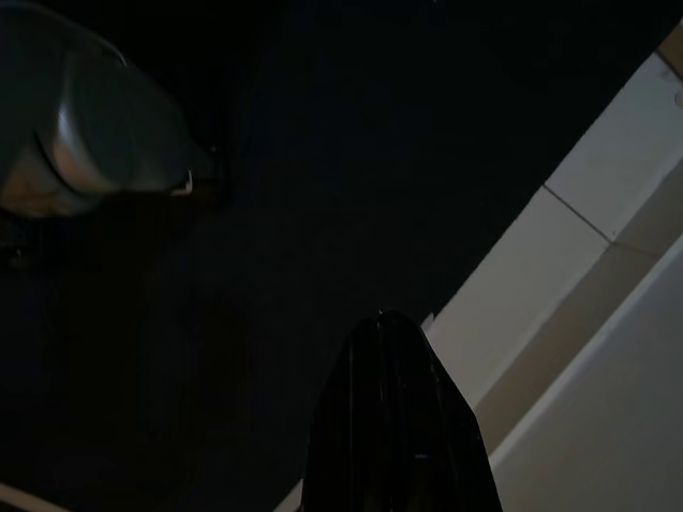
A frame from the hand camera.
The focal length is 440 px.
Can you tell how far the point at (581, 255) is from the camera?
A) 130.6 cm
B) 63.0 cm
B
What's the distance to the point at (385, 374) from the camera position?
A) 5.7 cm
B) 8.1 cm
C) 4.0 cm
B
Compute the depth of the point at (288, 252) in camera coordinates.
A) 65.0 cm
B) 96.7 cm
A
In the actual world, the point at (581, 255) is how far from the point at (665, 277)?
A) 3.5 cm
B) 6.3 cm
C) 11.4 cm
C
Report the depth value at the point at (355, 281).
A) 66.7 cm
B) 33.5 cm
A
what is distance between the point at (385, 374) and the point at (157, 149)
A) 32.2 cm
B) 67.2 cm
A
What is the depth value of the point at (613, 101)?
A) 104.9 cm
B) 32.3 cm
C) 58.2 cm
C
